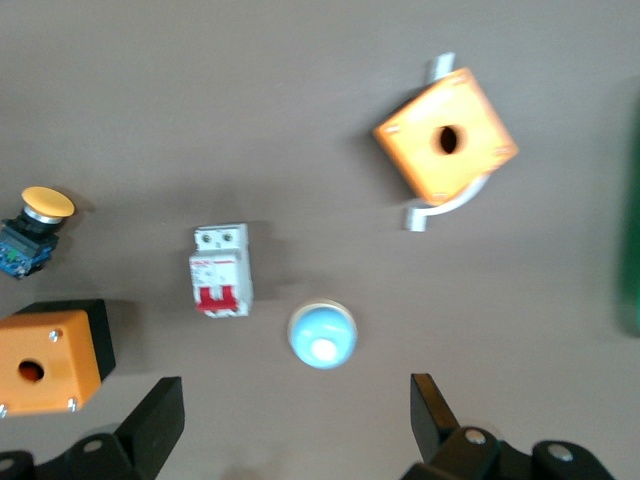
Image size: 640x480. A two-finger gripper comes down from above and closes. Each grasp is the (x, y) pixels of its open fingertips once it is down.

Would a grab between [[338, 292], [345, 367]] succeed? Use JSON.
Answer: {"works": true}

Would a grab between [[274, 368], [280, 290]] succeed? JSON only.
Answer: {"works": false, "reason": "misses"}

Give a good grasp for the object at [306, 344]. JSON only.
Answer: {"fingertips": [[280, 335], [363, 329]]}

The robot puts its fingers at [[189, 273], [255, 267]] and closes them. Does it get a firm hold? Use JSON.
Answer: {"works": true}

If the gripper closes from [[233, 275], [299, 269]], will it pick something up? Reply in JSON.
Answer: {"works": false, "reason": "finger_hits_object"}

